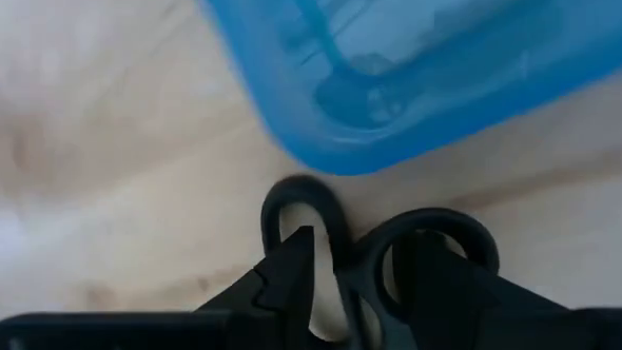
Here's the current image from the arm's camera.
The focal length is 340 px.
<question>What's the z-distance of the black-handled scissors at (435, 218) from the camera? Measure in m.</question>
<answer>0.082 metres.</answer>
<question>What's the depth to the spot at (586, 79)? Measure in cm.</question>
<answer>7.0 centimetres.</answer>
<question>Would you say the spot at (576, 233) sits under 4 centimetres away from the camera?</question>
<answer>No.</answer>
